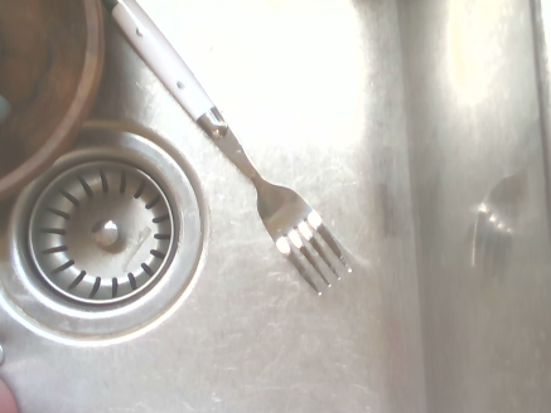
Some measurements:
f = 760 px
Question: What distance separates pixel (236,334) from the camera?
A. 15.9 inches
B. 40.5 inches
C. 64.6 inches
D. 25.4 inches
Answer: A.

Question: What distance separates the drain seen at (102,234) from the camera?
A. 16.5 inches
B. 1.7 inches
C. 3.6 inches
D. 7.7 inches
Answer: A.

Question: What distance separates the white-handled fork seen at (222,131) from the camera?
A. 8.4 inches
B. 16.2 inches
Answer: B.

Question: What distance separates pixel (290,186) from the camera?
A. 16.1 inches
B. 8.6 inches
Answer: A.

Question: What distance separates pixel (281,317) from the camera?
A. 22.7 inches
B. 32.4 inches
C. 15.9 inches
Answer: C.

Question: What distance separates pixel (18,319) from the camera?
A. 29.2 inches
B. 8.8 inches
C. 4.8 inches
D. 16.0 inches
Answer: D.

